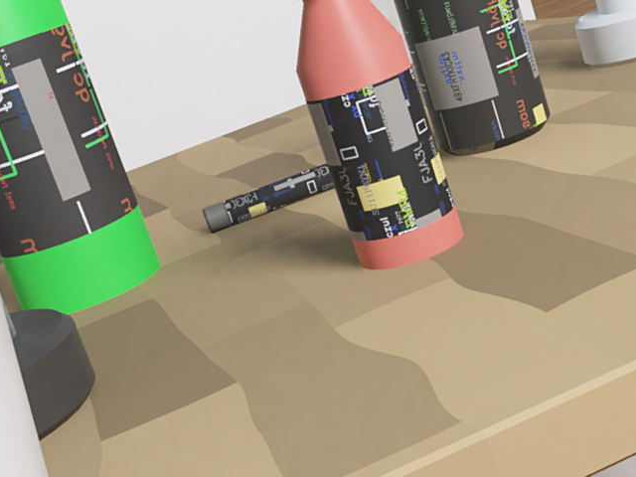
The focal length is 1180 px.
The segment joining the marker at (268,198) and the spot at (24,165) has a length of 17 centimetres.
The scene depth at the spot at (24,165) is 66 centimetres.
The direct distance between the spot at (21,273) and the spot at (294,409) works out to 31 centimetres.
The camera's distance to the marker at (268,198) is greater than its distance to the spot at (294,409) by 33 centimetres.
The estimated distance from the spot at (290,184) to the spot at (391,13) is 52 centimetres.
The estimated distance from the spot at (541,257) to the spot at (278,412) is 14 centimetres.
Along the camera's viewing axis, the spot at (21,273) is 68 centimetres out.
